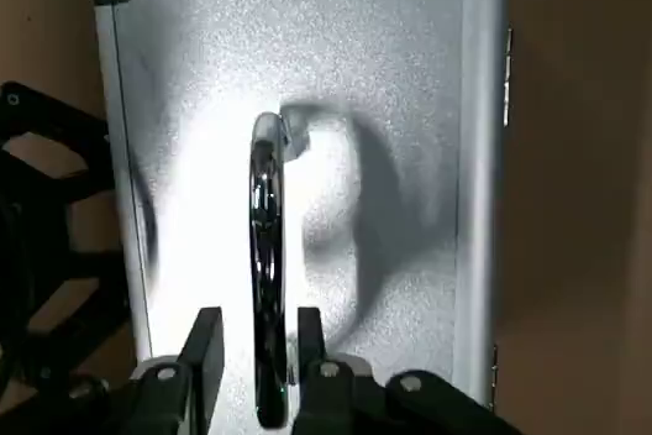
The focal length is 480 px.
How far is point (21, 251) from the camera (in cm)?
19.5
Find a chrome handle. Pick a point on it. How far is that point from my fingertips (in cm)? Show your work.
Where the fingertips would meet: pixel (261, 329), depth ≈ 15.6 cm
Chrome handle: pixel (266, 234), depth ≈ 13.4 cm
Ahead = object depth − fingertip depth = 13.4 − 15.6 = -2.2 cm
Right of the fingertips ≈ 0.2 cm
Down from the fingertips ≈ -3.4 cm
Straight-line distance = √(ahead² + right² + down²) = √((-2.2)² + 0.2² + (-3.4)²) = 4.1 cm
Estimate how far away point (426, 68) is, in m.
0.16
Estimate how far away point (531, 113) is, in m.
0.29
